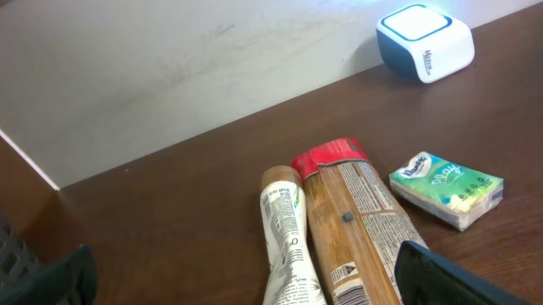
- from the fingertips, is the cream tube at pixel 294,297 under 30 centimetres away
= yes
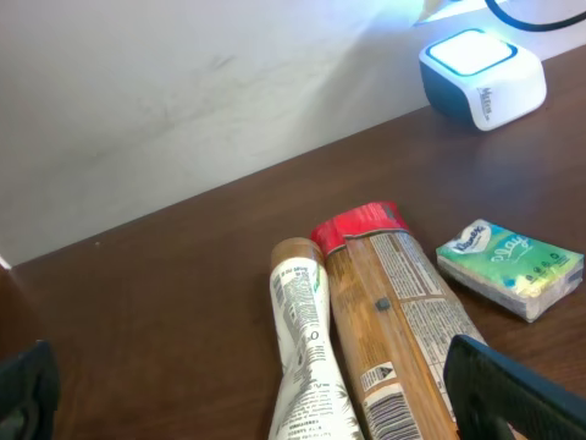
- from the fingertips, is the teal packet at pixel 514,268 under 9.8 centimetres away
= no
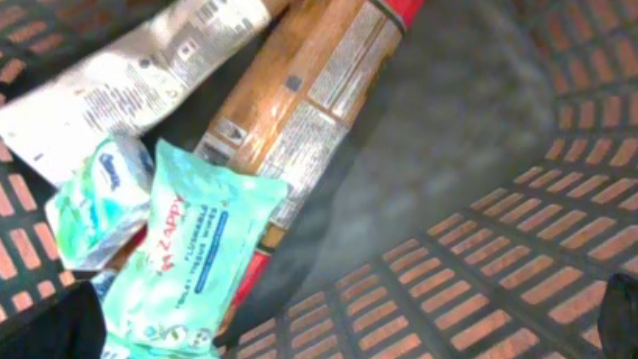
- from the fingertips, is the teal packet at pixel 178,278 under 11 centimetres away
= no
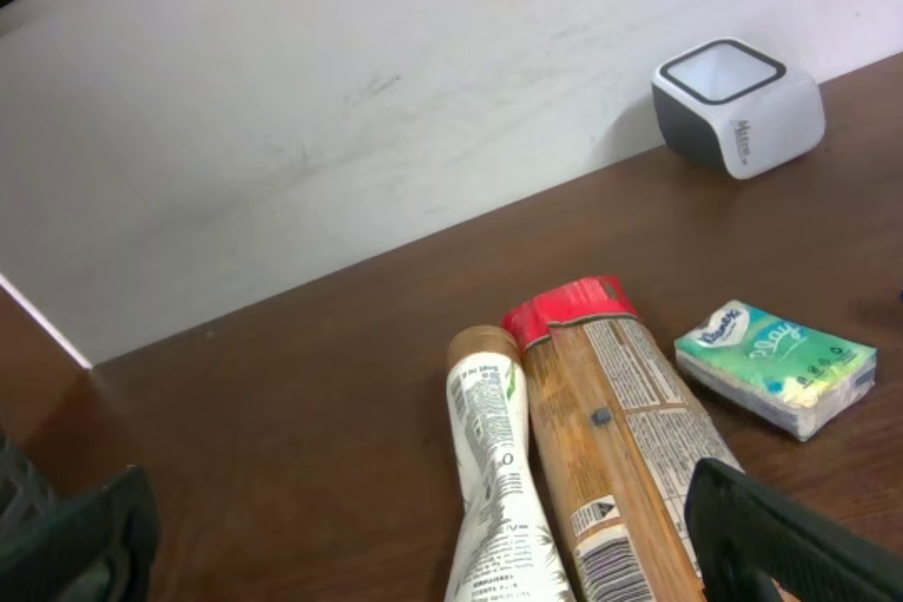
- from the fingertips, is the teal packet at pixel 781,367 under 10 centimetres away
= no
